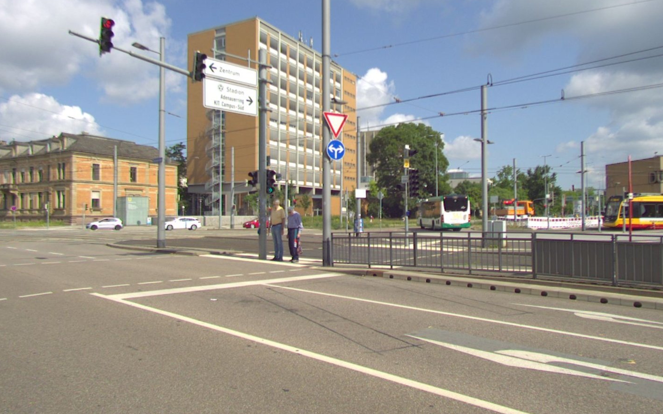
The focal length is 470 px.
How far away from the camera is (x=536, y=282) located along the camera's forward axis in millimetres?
9468

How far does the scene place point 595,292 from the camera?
8.65 metres

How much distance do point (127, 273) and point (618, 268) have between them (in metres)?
10.7

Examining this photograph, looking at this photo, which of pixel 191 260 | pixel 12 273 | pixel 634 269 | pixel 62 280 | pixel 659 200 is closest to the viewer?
pixel 634 269

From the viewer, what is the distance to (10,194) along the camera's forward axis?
251 ft

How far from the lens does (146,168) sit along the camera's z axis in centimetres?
7942

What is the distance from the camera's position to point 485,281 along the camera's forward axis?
33.0 ft

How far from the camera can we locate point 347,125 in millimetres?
13690

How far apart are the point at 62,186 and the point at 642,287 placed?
253 ft

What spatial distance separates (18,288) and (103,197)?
70.9 m

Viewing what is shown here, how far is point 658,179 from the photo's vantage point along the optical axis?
51.8 metres

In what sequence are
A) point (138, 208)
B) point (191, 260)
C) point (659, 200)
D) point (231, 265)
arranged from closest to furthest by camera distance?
point (231, 265) → point (191, 260) → point (659, 200) → point (138, 208)

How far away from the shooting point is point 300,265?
1433 centimetres

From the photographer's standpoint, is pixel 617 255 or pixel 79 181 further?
pixel 79 181

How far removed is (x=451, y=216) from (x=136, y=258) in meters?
29.3

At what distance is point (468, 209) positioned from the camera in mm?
40222

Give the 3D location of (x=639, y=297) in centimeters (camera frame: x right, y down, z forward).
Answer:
(533, 152, 816)

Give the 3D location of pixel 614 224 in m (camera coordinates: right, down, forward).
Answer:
(26.89, 1.63, 44.69)

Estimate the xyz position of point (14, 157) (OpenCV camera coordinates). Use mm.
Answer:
(-53654, -8160, 78759)

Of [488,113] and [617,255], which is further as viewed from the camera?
[488,113]

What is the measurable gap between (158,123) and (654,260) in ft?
61.0

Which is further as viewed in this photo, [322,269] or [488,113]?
[488,113]

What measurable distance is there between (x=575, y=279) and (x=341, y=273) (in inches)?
215
